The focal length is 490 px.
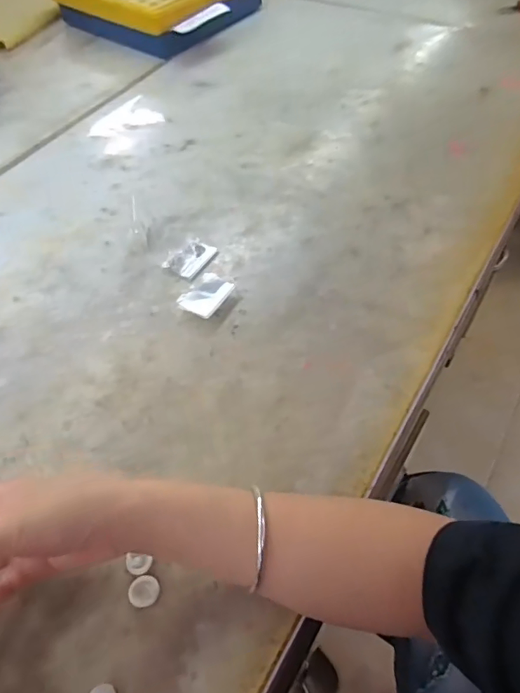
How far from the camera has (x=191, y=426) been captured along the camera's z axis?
0.402m

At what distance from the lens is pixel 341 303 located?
1.574 ft

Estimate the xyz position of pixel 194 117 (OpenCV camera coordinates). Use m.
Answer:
(-0.092, -0.323, 0.700)

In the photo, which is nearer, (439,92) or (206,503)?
(206,503)

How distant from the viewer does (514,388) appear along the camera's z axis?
4.035 ft

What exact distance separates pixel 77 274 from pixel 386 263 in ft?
1.071

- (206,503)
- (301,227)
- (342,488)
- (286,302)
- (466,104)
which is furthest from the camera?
(466,104)

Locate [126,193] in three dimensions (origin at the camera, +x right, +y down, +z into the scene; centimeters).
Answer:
(-16.3, -18.6, 59.9)

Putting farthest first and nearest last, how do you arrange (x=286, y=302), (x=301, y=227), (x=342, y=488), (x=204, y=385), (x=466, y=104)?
(x=466, y=104)
(x=301, y=227)
(x=286, y=302)
(x=204, y=385)
(x=342, y=488)

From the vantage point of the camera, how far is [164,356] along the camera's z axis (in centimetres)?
44.7

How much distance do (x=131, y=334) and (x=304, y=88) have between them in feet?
1.644

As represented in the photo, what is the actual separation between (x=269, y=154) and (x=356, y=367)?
351 mm

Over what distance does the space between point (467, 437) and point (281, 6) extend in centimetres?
101.4

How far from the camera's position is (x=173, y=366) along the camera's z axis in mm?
440

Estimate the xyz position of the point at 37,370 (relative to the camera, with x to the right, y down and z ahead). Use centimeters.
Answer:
(-20.5, 2.2, 44.6)

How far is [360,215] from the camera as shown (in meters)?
0.560

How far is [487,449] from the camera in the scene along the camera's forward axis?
3.874 ft

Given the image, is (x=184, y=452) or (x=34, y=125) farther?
(x=34, y=125)

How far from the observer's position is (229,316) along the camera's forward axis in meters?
0.473

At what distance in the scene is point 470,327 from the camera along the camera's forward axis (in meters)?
1.276

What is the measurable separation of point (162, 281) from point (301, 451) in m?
0.236

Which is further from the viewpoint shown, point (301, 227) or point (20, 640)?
point (301, 227)

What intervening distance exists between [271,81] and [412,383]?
0.565 metres
